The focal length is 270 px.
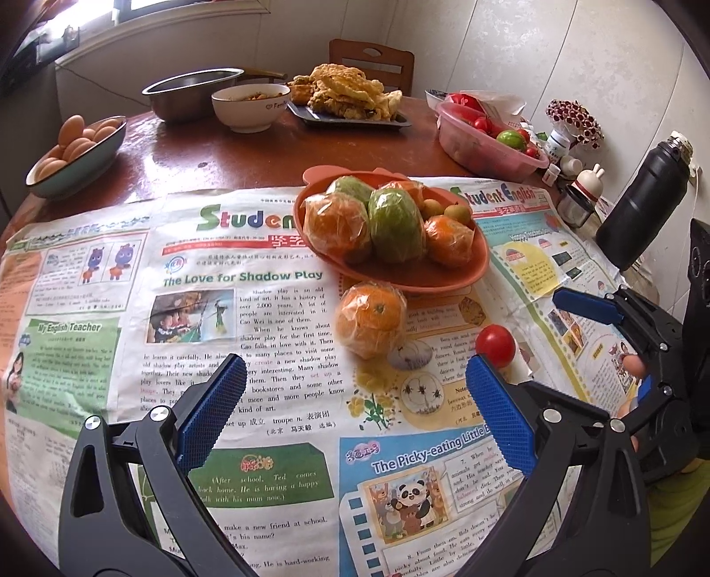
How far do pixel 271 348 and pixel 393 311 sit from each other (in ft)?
0.237

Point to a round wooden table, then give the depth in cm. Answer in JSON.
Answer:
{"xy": [200, 156], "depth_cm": 27.0}

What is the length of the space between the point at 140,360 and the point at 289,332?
0.323ft

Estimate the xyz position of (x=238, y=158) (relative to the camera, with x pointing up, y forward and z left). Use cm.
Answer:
(14.6, 27.4, 13.6)

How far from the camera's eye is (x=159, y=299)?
149 millimetres

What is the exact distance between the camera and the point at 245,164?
0.267m

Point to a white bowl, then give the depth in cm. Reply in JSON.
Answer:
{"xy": [251, 107], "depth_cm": 27.3}

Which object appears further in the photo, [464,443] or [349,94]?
[349,94]

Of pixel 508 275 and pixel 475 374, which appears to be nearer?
pixel 475 374

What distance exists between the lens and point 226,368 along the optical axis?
94mm

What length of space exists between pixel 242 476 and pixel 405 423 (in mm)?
92

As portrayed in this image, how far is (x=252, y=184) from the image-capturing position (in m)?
0.246

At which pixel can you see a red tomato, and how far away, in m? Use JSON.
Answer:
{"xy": [496, 345], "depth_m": 0.156}

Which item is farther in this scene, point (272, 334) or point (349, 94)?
point (349, 94)

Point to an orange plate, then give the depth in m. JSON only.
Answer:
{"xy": [471, 278], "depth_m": 0.183}

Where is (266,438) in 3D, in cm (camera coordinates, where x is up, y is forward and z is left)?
(-7.8, 11.8, 4.5)

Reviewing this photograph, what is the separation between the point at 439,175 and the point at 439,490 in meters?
0.342

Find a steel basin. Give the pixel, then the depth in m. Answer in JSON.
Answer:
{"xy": [191, 91], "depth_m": 0.276}

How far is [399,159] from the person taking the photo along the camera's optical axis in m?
0.338

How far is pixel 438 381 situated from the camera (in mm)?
157

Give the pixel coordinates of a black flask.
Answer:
(639,200)

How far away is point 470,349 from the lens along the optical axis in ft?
0.576

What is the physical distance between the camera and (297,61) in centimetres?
89.9
